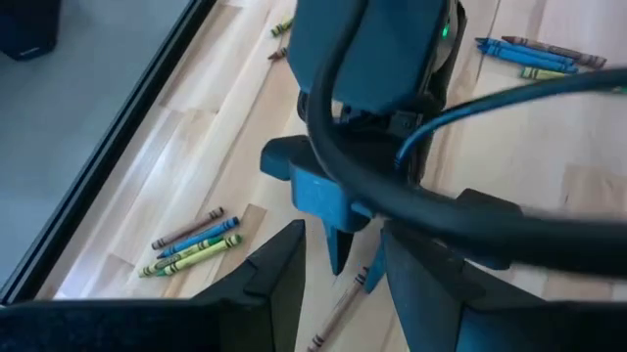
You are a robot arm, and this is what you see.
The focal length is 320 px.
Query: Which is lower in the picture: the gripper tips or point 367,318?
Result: Point 367,318
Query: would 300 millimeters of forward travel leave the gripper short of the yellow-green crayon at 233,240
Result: No
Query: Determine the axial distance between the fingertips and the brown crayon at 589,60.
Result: 221 millimeters
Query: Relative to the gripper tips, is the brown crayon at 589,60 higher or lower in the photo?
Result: Higher
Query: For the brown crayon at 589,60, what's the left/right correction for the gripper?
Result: Right 247 millimeters
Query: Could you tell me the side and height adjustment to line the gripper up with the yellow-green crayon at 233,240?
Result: Left 91 millimeters, down 105 millimeters
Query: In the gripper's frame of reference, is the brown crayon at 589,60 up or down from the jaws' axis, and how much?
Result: Up 60 millimeters
